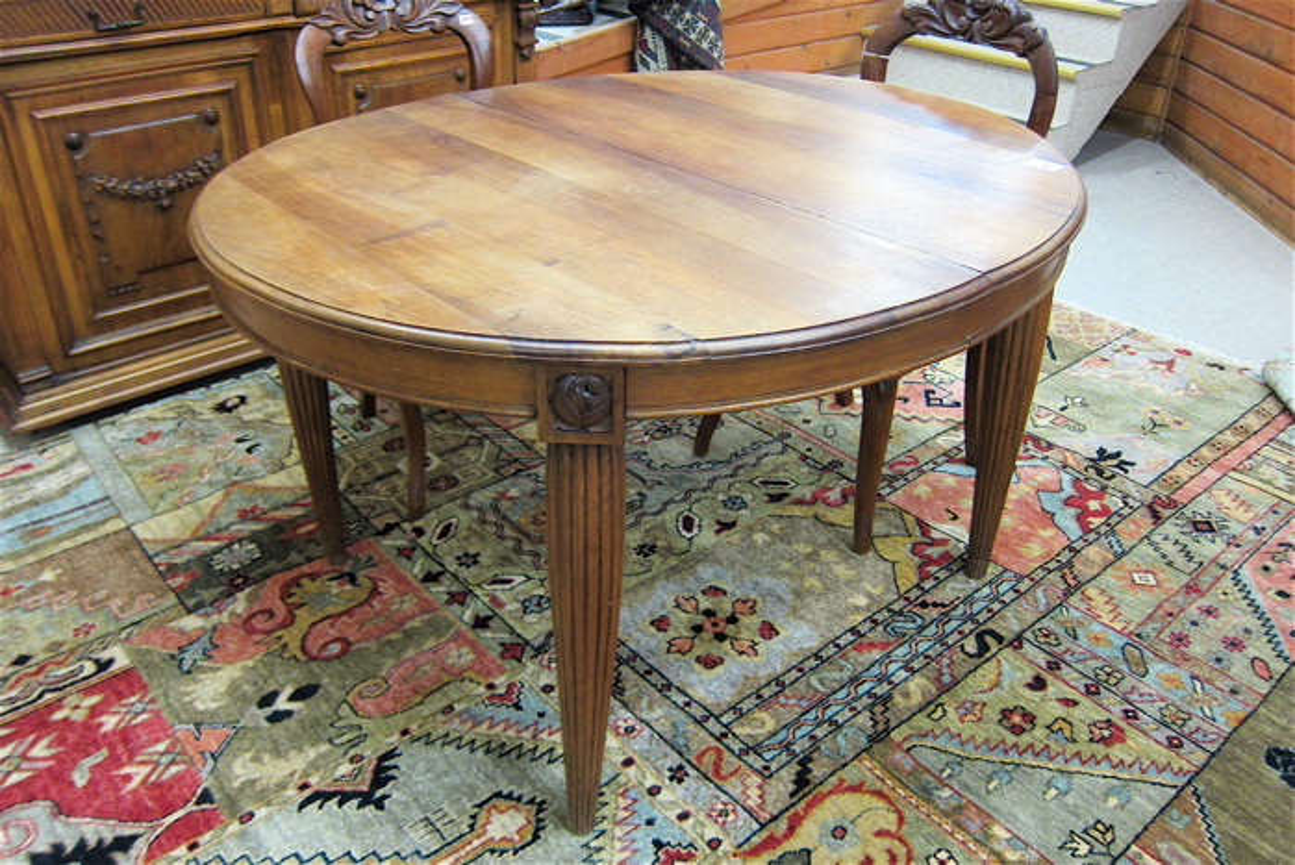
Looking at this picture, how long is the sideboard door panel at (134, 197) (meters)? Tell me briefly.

Estimated 0.56 metres.

